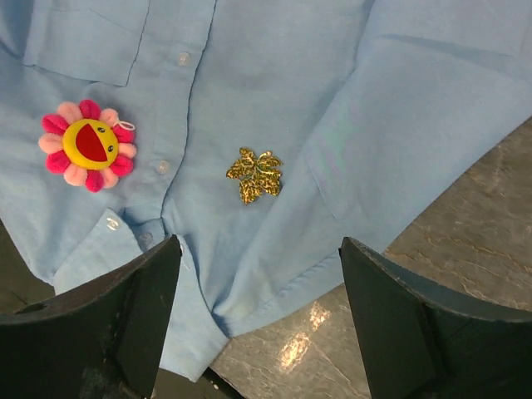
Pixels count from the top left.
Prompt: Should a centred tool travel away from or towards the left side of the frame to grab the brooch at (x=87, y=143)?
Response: towards

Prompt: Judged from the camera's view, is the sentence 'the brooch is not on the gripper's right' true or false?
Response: true

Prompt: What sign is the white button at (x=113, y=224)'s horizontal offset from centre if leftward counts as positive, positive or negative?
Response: positive

